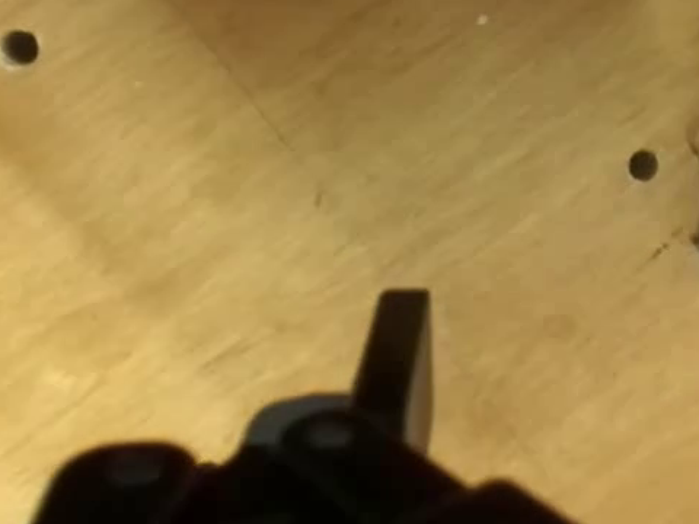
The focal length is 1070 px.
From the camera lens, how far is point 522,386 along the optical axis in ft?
1.08

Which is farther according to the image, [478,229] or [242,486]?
[478,229]

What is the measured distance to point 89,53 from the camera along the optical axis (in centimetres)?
30.1

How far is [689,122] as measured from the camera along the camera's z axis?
0.30 metres

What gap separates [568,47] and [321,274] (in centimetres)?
9.8

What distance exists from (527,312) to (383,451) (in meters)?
0.21

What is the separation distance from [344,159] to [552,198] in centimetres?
6.2

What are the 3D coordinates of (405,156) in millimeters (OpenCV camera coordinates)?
(16, -31, 308)

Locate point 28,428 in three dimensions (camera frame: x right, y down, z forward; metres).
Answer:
(-0.090, 0.048, 0.329)

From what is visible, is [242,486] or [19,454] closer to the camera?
[242,486]

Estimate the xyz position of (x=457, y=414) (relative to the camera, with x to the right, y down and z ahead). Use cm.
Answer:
(3.4, 4.7, 33.1)

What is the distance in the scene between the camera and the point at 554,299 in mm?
320

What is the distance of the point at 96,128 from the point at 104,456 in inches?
8.11

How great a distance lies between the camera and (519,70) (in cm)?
30.1

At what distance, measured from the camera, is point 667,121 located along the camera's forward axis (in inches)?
12.01

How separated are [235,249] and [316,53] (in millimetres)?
61

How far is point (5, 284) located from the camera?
1.041 feet

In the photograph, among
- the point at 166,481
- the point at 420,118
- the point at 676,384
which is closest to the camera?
the point at 166,481

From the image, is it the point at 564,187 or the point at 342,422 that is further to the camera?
the point at 564,187

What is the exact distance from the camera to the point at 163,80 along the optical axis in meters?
0.30

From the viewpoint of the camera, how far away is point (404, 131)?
0.31 m

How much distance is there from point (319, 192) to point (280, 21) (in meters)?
0.05

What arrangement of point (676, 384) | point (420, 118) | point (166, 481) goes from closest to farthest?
point (166, 481), point (420, 118), point (676, 384)
